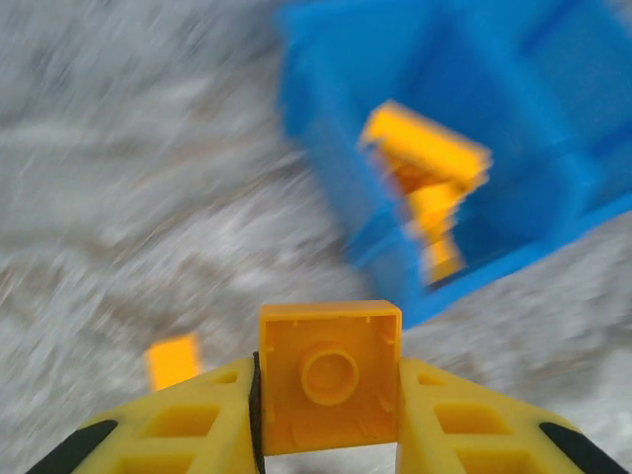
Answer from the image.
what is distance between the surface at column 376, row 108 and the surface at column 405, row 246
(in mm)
215 millimetres

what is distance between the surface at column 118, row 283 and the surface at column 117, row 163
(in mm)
104 millimetres

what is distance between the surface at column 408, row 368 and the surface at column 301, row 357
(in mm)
24 millimetres

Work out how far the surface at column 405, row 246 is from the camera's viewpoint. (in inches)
9.0 inches

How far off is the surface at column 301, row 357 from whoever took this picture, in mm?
88 millimetres

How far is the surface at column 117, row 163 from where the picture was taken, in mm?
325 millimetres

